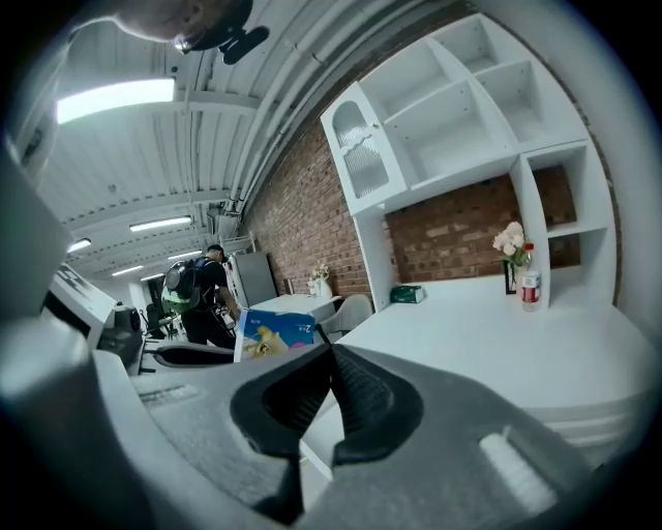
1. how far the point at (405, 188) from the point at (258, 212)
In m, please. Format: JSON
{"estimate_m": 2.72}
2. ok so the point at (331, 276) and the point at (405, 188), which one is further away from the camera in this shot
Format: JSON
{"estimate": "point at (331, 276)"}
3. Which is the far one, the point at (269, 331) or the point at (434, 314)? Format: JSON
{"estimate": "point at (434, 314)"}
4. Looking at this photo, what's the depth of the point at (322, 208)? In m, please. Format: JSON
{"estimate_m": 1.38}
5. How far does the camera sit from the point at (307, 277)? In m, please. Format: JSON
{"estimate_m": 1.80}
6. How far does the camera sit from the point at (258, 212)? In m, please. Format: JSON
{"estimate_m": 2.61}
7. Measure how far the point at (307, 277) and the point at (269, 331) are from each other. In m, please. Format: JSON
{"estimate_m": 1.67}
